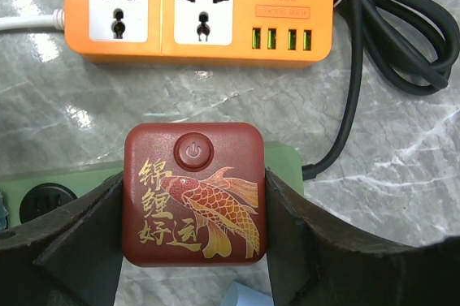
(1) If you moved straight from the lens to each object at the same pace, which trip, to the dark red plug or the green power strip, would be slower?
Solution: The green power strip.
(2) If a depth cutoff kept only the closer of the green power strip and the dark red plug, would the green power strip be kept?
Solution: No.
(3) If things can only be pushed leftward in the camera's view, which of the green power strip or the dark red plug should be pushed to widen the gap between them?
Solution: The dark red plug.
